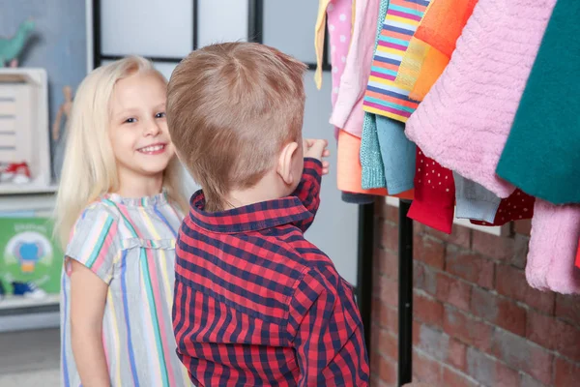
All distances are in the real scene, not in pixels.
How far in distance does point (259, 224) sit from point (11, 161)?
215 cm

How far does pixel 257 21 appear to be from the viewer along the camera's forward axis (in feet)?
7.58

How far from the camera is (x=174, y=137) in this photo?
3.26 ft

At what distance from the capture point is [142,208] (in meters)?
1.39

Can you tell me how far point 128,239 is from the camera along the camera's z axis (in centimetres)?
132

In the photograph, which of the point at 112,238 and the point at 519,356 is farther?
the point at 519,356

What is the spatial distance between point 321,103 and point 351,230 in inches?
17.6

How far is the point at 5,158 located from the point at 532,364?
207 cm

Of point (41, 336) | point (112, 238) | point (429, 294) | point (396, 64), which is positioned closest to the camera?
point (396, 64)

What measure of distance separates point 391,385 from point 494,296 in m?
0.69

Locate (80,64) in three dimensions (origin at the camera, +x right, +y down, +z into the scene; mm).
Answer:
(-835, -515, 2861)

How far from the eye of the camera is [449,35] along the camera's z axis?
91 centimetres

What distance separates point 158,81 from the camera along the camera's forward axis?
1.41 m

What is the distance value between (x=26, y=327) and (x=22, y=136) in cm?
83

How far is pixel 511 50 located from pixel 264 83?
0.31 metres

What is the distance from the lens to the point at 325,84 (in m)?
2.44

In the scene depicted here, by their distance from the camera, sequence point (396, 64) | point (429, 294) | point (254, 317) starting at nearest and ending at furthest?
point (254, 317)
point (396, 64)
point (429, 294)

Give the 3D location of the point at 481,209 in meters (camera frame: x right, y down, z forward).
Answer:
(0.27, 0.02, 1.00)

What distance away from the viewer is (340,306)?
2.92 ft

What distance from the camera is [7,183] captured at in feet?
8.94

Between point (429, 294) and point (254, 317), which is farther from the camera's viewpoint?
point (429, 294)

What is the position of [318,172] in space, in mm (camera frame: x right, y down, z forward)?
(50, -36, 1249)

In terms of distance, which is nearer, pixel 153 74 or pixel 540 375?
pixel 153 74
